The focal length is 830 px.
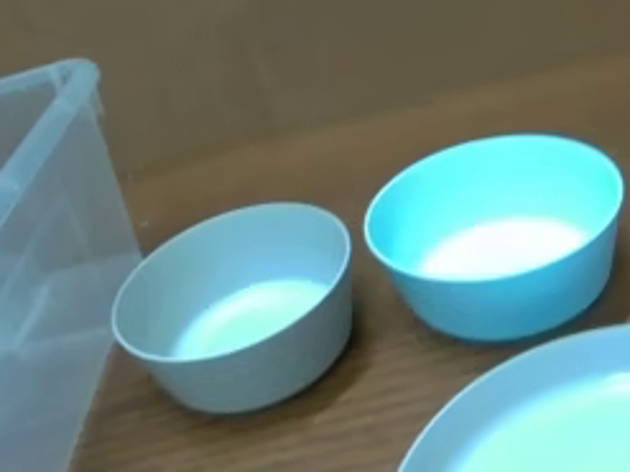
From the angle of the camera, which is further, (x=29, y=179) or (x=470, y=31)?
(x=470, y=31)

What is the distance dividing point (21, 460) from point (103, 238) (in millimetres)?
131

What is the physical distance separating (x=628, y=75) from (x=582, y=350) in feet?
0.977

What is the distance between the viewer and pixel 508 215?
0.437 metres

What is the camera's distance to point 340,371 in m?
0.393

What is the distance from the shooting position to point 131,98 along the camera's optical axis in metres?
0.627

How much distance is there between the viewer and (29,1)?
0.587 meters

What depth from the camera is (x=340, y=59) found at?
1.980 ft

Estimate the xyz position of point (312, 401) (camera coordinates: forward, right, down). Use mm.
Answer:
(381, -1, 73)

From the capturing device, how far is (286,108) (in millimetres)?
627

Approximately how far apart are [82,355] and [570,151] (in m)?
0.256

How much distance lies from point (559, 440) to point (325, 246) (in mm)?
156

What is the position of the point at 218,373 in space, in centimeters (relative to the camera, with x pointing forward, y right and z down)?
(35.9, -4.1, 5.7)

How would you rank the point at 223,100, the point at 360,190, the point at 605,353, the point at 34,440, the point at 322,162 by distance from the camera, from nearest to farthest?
the point at 605,353 → the point at 34,440 → the point at 360,190 → the point at 322,162 → the point at 223,100

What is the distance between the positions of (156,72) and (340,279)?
0.311 m

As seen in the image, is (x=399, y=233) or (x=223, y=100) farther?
(x=223, y=100)

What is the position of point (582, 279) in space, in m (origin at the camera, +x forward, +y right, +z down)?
(0.354, 0.113, 0.017)

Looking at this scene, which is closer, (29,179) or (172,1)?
(29,179)

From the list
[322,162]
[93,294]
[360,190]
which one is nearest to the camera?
[93,294]

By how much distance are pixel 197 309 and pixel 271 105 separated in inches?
9.02

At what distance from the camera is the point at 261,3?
1.911ft

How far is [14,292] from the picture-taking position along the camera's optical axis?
13.19 inches

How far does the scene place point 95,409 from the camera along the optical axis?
41.8cm
